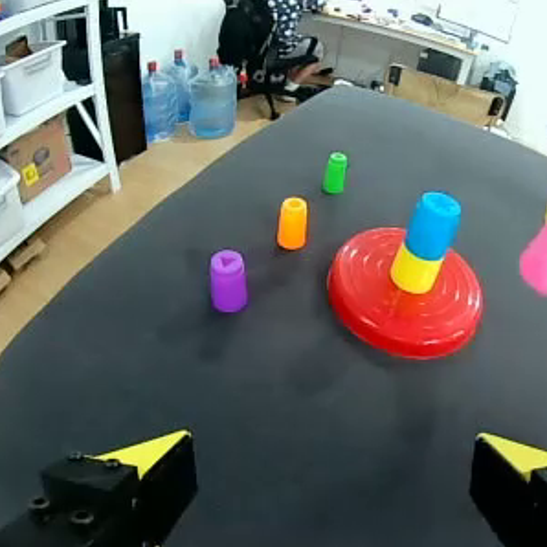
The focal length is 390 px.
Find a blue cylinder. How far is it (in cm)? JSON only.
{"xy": [434, 224], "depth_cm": 33.4}
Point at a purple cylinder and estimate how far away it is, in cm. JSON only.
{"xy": [226, 272], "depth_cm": 34.2}
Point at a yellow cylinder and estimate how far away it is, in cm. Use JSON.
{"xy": [413, 272], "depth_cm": 37.7}
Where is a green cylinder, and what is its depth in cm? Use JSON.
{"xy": [336, 166], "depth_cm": 50.5}
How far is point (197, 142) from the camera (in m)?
1.921
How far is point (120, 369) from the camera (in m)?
0.311
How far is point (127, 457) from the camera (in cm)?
9.2
